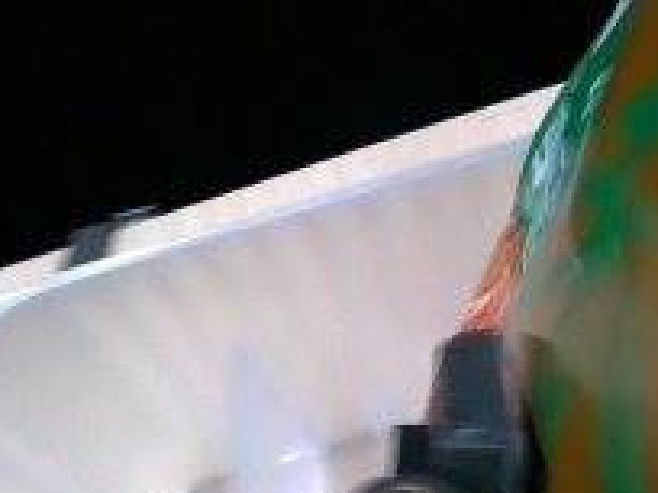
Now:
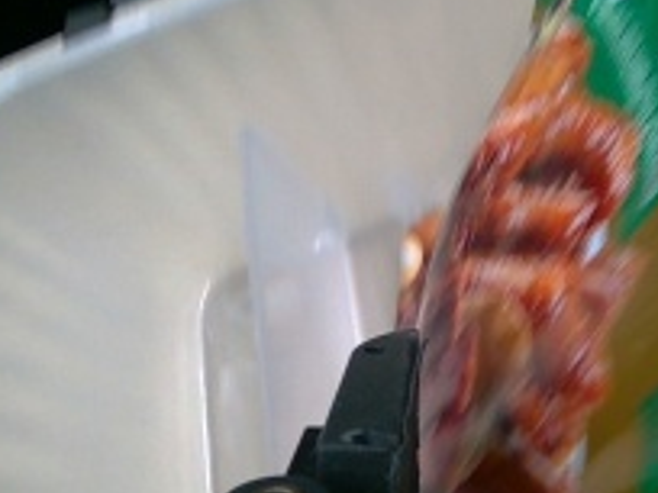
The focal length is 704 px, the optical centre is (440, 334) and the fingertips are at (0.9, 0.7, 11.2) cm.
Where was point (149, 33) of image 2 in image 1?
[156, 253]
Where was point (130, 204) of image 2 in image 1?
[114, 410]
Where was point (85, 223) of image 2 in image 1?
[66, 427]
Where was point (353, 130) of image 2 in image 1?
[335, 345]
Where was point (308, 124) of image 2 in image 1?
[294, 339]
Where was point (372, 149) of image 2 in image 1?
[352, 363]
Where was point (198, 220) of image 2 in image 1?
[177, 428]
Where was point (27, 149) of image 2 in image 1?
[22, 353]
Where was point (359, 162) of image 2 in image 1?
[339, 375]
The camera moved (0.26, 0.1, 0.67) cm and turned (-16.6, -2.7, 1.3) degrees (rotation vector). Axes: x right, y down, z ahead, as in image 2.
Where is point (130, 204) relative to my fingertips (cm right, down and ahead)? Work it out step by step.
In image 1: (114, 410)
Lens distortion: small
With the camera's turn undone = (114, 410) rotated by (16.6, 2.7, -1.3) degrees = (150, 212)
Parallax in x = 150 - 130 = 20 px
Pixels from centre = 150 - 440 = -290 px
Depth = (focal length × move right - pixels from centre × move ahead) / parallax = (704 × 0.26 - (-290) × 0.67) / 20 = (183.04 - (-194.3)) / 20 = 377.34 / 20 = 18.9 cm
Right of the camera = (x - centre x) × depth / focal length = (130 - 440) × 18.9 / 704 = -8.3 cm
Down from the camera = (y - centre y) × depth / focal length = (204 - 334) × 18.9 / 704 = -3.5 cm
Offset = (right, down, depth) - fingertips = (-8.3, -3.5, 18.9) - (0.9, 0.7, 11.2) = (-9.2, -4.2, 7.7) cm
Between the fingers? no
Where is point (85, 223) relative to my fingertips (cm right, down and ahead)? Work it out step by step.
In image 1: (66, 427)
Lens distortion: small
With the camera's turn undone = (66, 427) rotated by (16.6, 2.7, -1.3) degrees = (107, 230)
Parallax in x = 107 - 85 = 22 px
Pixels from centre = 107 - 440 = -333 px
Depth = (focal length × move right - pixels from centre × move ahead) / parallax = (704 × 0.26 - (-333) × 0.67) / 22 = (183.04 - (-223.11)) / 22 = 406.15 / 22 = 18.5 cm
Right of the camera = (x - centre x) × depth / focal length = (85 - 440) × 18.5 / 704 = -9.3 cm
Down from the camera = (y - centre y) × depth / focal length = (223 - 334) × 18.5 / 704 = -2.9 cm
Offset = (right, down, depth) - fingertips = (-9.3, -2.9, 18.5) - (0.9, 0.7, 11.2) = (-10.2, -3.6, 7.3) cm
Between the fingers? no
